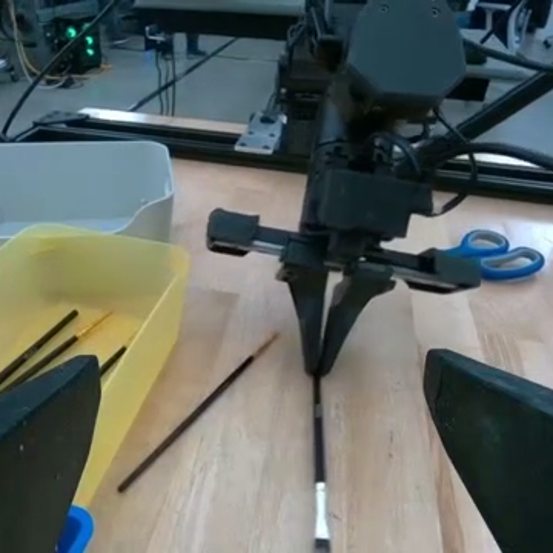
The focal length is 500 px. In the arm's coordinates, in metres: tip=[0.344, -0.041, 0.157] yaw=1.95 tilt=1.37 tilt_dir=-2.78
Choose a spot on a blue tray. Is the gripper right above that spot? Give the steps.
Blue tray: at (79, 529)
Where the gripper would land: below the image
Error right in the image ≈ -0.053 m
Error up in the image ≈ 0.026 m
Image right, in the arm's axes = (cos(yaw), sin(yaw)) = (cos(1.95), sin(1.95)) = (-0.370, 0.929)
Image up, in the arm's axes = (-sin(yaw), cos(yaw)) = (-0.929, -0.370)
Move = error right * image right + error up * image up = -0.053 * (-0.370, 0.929) + 0.026 * (-0.929, -0.370) = (-0.005, -0.059) m
Target = tip + move = (0.344, -0.041) + (-0.005, -0.059) = (0.339, -0.100) m
Distance to move = sqrt((-0.005)^2 + (-0.059)^2) = 0.059 m
Lined up (within 0.02 m)? 0.059 >= 0.02, so no
